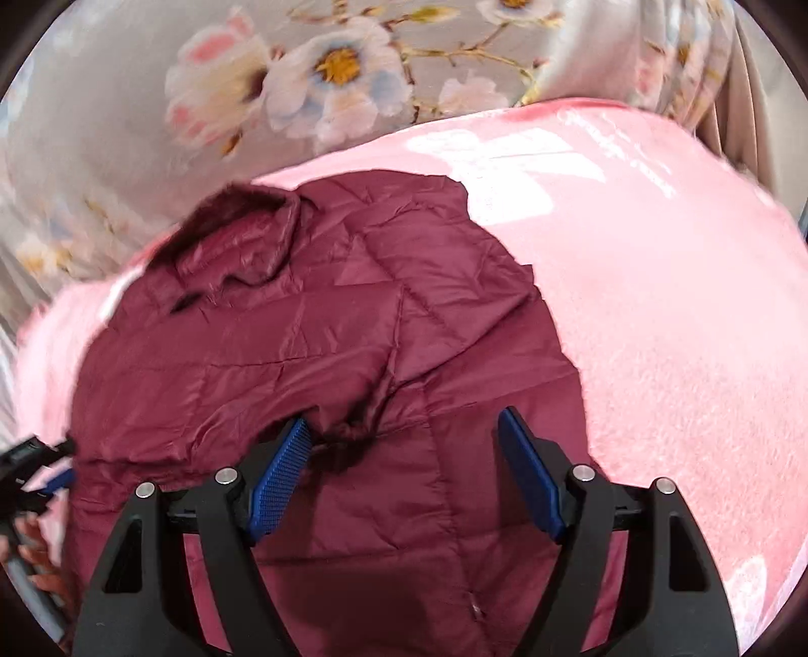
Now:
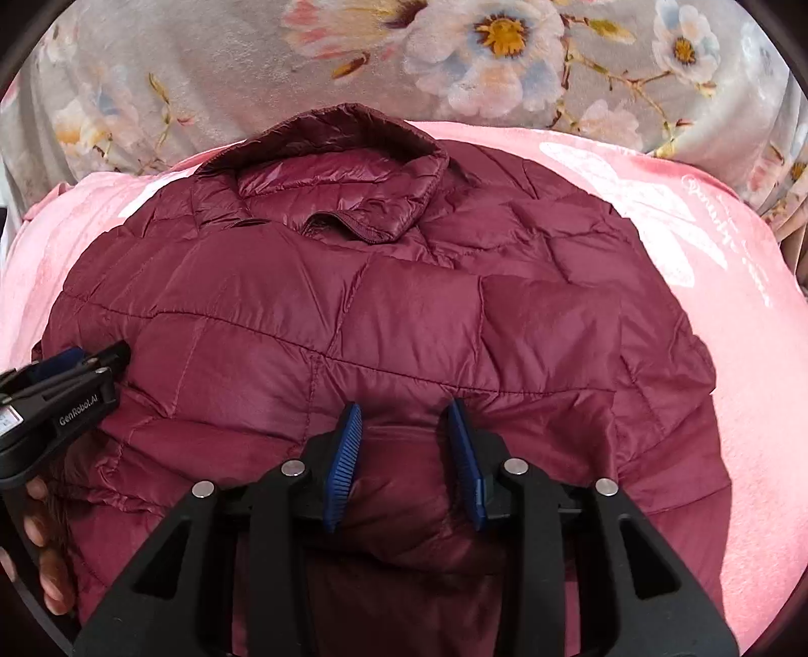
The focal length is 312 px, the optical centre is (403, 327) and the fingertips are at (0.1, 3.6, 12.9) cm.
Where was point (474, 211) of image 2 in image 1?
[323, 234]
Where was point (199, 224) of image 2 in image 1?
[157, 308]
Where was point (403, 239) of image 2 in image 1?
[278, 274]
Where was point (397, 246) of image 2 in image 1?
[273, 281]
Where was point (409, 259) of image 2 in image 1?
[277, 290]
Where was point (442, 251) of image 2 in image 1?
[297, 275]
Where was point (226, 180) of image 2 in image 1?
[167, 268]
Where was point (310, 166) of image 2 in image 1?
[220, 238]
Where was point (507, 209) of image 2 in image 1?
[342, 224]
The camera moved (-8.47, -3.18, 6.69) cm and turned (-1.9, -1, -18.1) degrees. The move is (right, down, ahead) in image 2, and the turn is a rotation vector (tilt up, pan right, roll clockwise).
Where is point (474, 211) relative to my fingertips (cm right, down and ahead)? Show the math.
Match in image 1: (323, 234)
Lens distortion: too large to triangulate
Depth ≈ 19.3 cm
Right of the camera ≈ 4.7 cm
Down from the camera ≈ -7.7 cm
Offset = (right, down, depth) - fingertips = (4.7, -7.7, 19.3) - (0.1, 3.6, 12.9) = (4.6, -11.3, 6.4) cm
Would the fingertips close on that exact spot? no
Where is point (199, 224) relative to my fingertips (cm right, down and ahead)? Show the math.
Match in image 1: (157, 308)
Lens distortion: too large to triangulate
Depth ≈ 21.3 cm
Right of the camera ≈ -17.4 cm
Down from the camera ≈ -8.8 cm
Offset = (right, down, depth) - fingertips = (-17.4, -8.8, 21.3) - (0.1, 3.6, 12.9) = (-17.5, -12.4, 8.4) cm
Would the fingertips close on that exact spot? no
